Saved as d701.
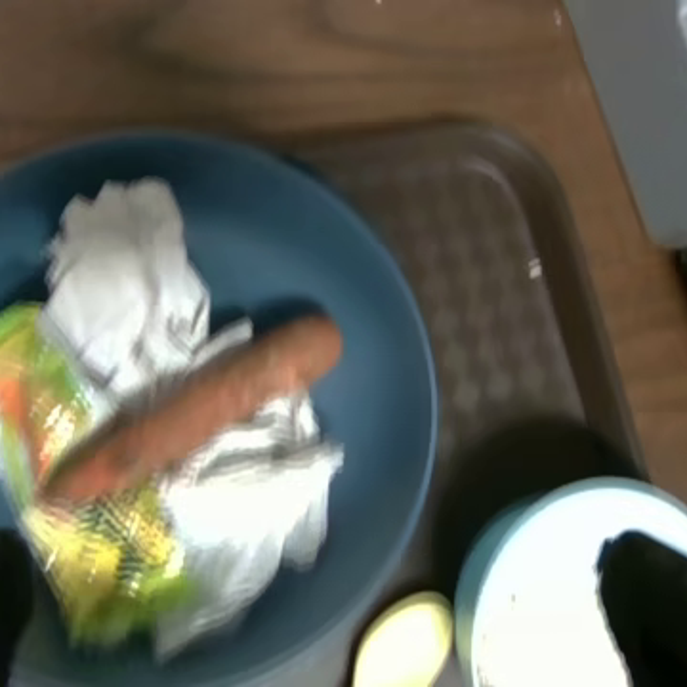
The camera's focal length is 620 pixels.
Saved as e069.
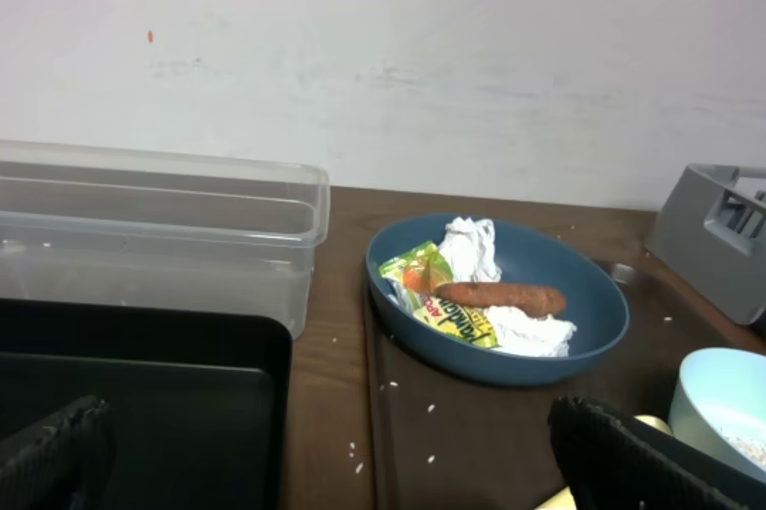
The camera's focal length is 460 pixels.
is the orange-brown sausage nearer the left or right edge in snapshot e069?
right
